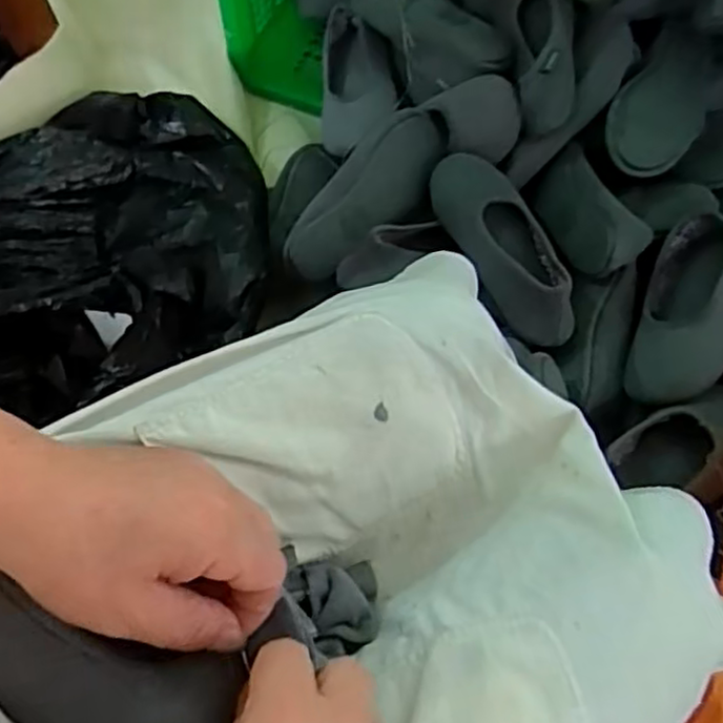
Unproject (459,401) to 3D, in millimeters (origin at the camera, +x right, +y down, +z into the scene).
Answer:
(54, 22, 408)

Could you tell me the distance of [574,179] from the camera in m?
0.84

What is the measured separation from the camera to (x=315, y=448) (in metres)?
0.39

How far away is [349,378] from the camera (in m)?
0.40

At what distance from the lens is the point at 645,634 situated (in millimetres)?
357

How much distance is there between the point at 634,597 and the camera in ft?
1.17

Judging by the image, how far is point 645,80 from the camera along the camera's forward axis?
2.762ft

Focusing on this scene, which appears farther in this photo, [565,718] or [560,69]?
[560,69]

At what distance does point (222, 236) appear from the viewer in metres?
0.77

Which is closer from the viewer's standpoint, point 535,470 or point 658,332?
point 535,470

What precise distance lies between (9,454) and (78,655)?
0.297ft

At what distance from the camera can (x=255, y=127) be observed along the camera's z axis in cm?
101.3

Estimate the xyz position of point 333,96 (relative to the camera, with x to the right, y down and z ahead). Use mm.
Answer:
(-34, -327, 912)

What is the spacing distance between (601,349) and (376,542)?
416 mm

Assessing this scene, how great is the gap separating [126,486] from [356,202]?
22.31 inches

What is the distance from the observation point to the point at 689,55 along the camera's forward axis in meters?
0.88

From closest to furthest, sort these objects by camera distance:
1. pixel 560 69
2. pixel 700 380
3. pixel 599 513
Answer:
pixel 599 513 → pixel 700 380 → pixel 560 69

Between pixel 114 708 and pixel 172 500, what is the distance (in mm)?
95

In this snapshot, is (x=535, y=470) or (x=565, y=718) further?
(x=535, y=470)

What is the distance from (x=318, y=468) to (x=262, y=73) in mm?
806

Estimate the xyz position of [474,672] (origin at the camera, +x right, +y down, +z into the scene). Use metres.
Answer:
(0.051, 0.140, 0.334)

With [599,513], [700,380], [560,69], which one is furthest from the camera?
[560,69]

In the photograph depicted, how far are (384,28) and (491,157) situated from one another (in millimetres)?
247
